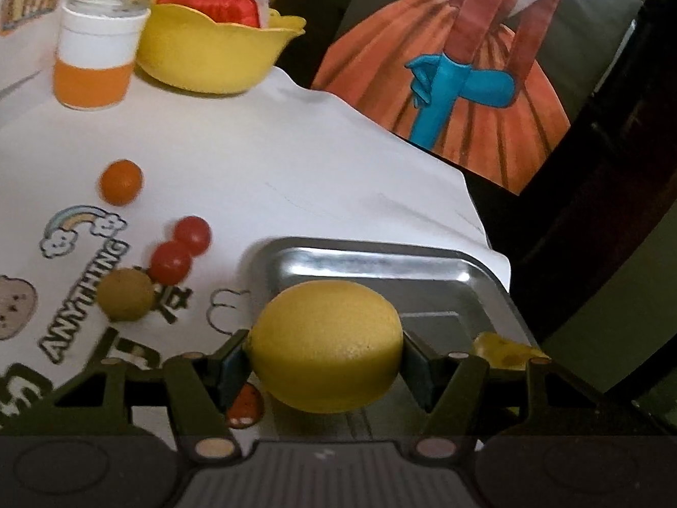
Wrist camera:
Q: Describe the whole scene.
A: A black two-fingered gripper grips a yellow fruit above a silver metal tray, which also has another yellow object in it. To the left, small red, orange and brownish round items lie on a white covering printed with cartoons and lettering. Behind them are a white-and-orange container and a yellow bowl holding something red, and a colourful picture with an orange, pleated shape is at the upper right.
Q: How far from the camera would you say the yellow bowl seen at [215, 52] is? Roughly is fine. Tell me briefly.
A: Approximately 319 millimeters.
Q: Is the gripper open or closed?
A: Closed around a yellow fruit
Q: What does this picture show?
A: A black gripper holds a yellow, lemon-like fruit over a metal tray on a white printed table covering, with small round fruit-like items nearby.
Q: Report the depth value at the yellow lemon seen at [324, 349]. Roughly is fine. Tell me briefly.
A: 122 millimeters, roughly.
